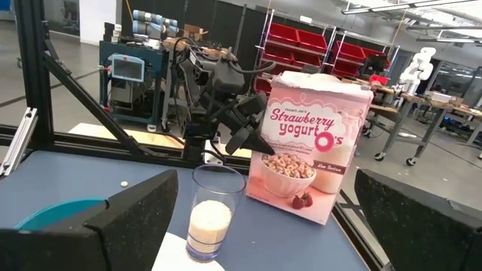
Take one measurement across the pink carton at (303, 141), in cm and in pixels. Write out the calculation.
Actual size ≈ 20.0 cm
Edges: (261, 127), (351, 158)
Size in pixels = √((351 − 261)² + (158 − 127)²) = 95 px
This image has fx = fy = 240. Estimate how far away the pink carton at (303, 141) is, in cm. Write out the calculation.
Distance = focal length × actual size / size in pixels = 240 × 20.0 / 95 = 50.5 cm
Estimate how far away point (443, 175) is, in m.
3.378
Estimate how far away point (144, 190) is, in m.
0.082
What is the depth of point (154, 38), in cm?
251.5
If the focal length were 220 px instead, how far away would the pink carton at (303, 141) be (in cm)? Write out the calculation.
Distance = focal length × actual size / size in pixels = 220 × 20.0 / 95 = 46.3 cm
